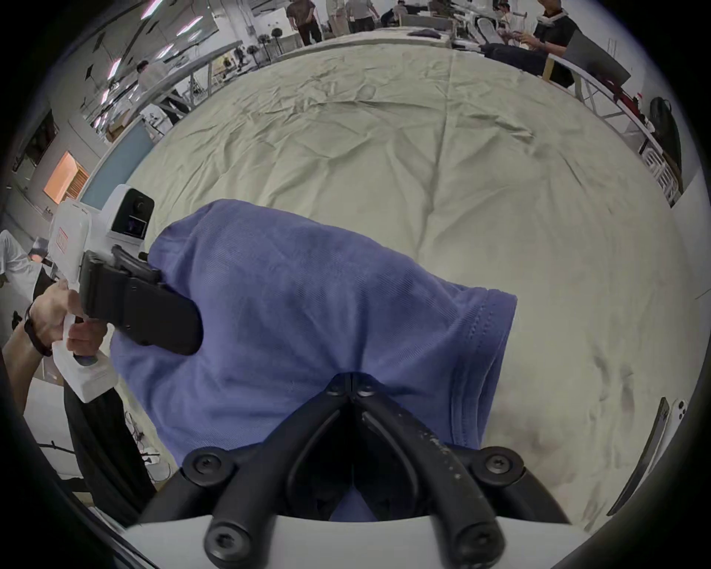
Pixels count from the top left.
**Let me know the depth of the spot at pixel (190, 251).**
10.7 cm

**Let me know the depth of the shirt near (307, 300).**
10.3 cm

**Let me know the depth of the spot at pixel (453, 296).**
9.8 cm

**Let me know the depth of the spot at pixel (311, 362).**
9.9 cm

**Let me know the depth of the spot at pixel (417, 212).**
13.1 cm

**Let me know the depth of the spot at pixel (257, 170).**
17.8 cm

